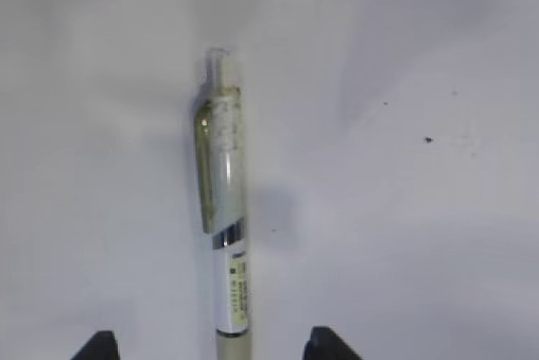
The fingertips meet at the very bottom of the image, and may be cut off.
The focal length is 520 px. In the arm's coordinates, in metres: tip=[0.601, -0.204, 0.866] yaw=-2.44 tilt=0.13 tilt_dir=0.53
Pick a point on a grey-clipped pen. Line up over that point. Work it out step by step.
Grey-clipped pen: at (218, 124)
Going straight down, the gripper lands at: (226, 241)
Error right in the image ≈ -0.005 m
Error up in the image ≈ 0.038 m
Image right, in the arm's axes = (cos(yaw), sin(yaw)) = (cos(-2.44), sin(-2.44)) = (-0.764, -0.645)
Image up, in the arm's axes = (-sin(yaw), cos(yaw)) = (0.645, -0.764)
Move = error right * image right + error up * image up = -0.005 * (-0.764, -0.645) + 0.038 * (0.645, -0.764) = (0.028, -0.026) m
Target = tip + move = (0.601, -0.204) + (0.028, -0.026) = (0.629, -0.230) m
Distance to move = sqrt(0.028^2 + (-0.026)^2) = 0.038 m
Lined up before moving (within 0.02 m)? 0.038 >= 0.02, so no
